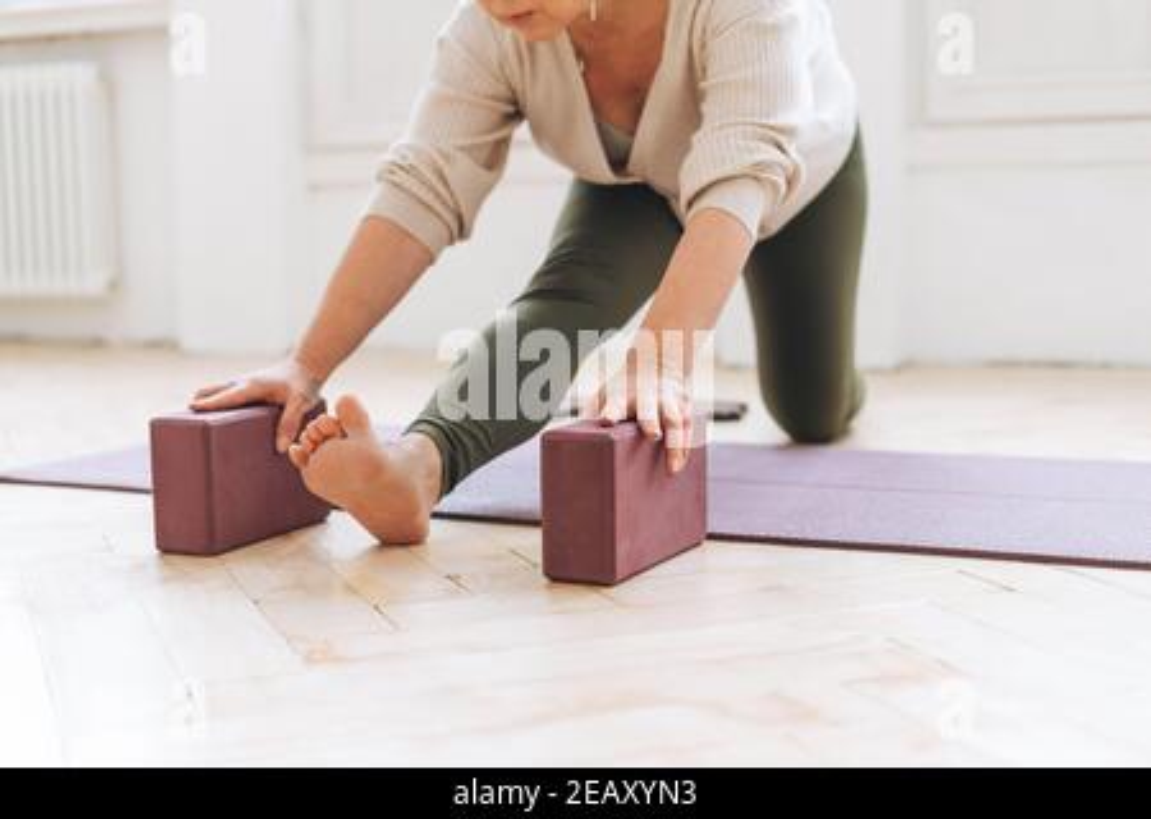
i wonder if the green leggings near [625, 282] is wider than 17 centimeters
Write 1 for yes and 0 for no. 1
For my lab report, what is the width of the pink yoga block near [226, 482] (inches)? Roughly 7.9 inches.
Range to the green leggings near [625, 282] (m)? Roughly 2.686 meters.
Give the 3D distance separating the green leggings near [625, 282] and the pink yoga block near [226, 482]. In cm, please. Roughly 60.9 centimeters.
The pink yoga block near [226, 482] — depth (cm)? Roughly 233.9 centimeters.
